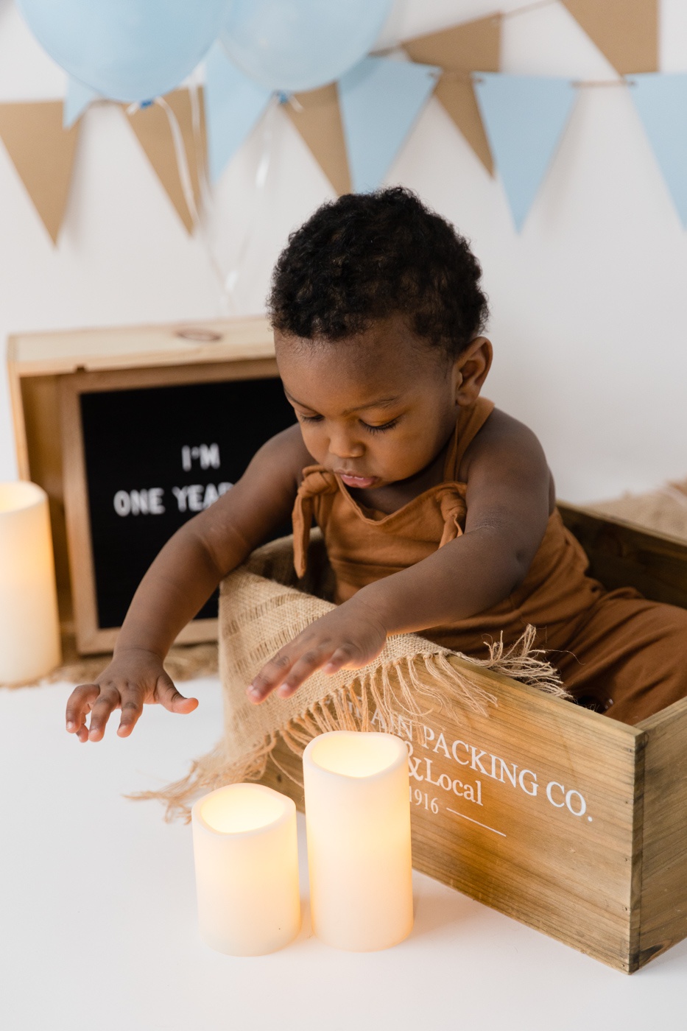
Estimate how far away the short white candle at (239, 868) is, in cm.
82.1
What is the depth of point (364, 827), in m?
0.81
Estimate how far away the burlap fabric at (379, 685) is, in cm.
94.5
